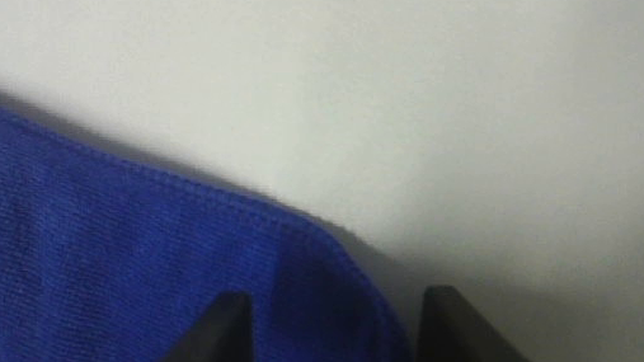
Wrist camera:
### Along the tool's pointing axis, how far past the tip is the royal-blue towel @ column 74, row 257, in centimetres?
3.4 centimetres forward.

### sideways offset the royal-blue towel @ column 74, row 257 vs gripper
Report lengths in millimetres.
I'd say 60 millimetres left.

